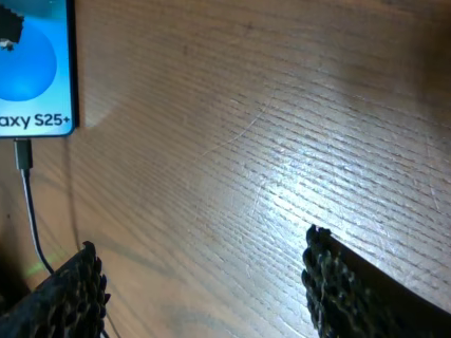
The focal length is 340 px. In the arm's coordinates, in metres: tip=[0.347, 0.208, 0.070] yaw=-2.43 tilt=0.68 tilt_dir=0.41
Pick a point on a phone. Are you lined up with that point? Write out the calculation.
Phone: at (16, 86)
Going straight down, the gripper lands at: (300, 189)
Gap right in the image ≈ -0.185 m
Gap up in the image ≈ 0.041 m
Image right, in the arm's axes = (cos(yaw), sin(yaw)) = (cos(-2.43), sin(-2.43)) = (-0.757, -0.653)
Image up, in the arm's axes = (-sin(yaw), cos(yaw)) = (0.653, -0.757)
Move = gap right * image right + gap up * image up = -0.185 * (-0.757, -0.653) + 0.041 * (0.653, -0.757) = (0.167, 0.090) m
New position = tip + move = (0.347, 0.208) + (0.167, 0.090) = (0.514, 0.298) m
Distance to move = sqrt(0.167^2 + 0.090^2) = 0.190 m
Lined up (within 0.02 m)? 0.190 >= 0.02, so no
